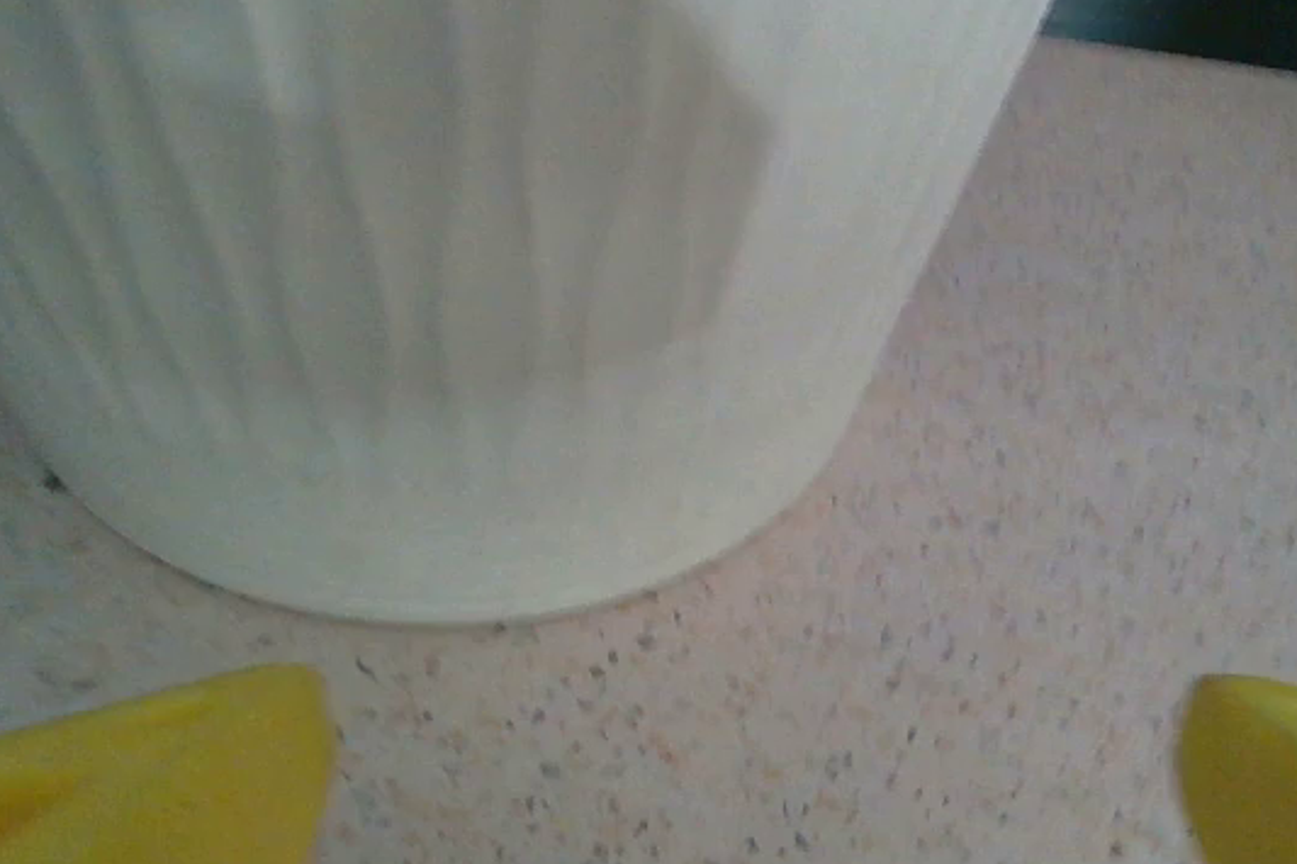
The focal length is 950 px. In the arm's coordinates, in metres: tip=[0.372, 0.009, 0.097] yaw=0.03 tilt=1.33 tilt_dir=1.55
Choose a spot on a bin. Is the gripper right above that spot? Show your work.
Bin: pixel (444, 161)
Where the gripper would land: below the image
Gap right in the image ≈ -0.042 m
Gap up in the image ≈ 0.054 m
Image right, in the arm's axes = (cos(yaw), sin(yaw)) = (cos(0.03), sin(0.03)) = (1.000, 0.030)
Image up, in the arm's axes = (-sin(yaw), cos(yaw)) = (-0.030, 1.000)
Move = gap right · image right + gap up · image up = -0.042 · (1.000, 0.030) + 0.054 · (-0.030, 1.000) = (-0.044, 0.053) m
New position = tip + move = (0.372, 0.009) + (-0.044, 0.053) = (0.328, 0.062) m
Distance to move = √((-0.044)² + 0.053²) = 0.069 m
Lined up (within 0.02 m)? 0.069 ≥ 0.02, so no
